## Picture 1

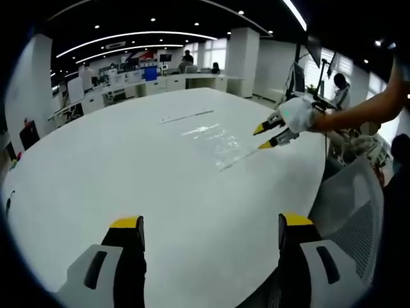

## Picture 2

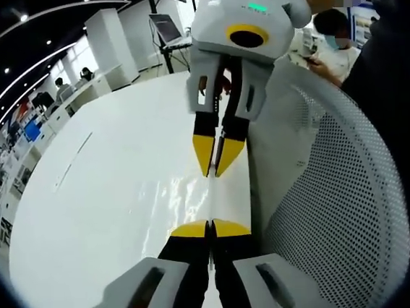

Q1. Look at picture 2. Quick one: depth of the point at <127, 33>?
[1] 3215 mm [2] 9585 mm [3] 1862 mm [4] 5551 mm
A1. 1

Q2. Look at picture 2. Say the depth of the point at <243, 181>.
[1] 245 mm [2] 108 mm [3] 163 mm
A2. 1

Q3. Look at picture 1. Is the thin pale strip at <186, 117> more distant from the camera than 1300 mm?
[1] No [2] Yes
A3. 1

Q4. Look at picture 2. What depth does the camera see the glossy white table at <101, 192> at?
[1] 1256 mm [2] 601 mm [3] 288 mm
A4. 3

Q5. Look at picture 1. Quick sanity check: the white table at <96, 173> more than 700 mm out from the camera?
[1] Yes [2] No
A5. 2

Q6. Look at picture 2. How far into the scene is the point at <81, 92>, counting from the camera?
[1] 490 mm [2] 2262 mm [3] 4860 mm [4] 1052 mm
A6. 2

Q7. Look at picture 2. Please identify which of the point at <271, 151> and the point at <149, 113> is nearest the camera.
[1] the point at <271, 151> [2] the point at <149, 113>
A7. 1

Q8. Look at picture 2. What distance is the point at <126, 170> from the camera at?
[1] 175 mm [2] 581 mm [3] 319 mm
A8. 3

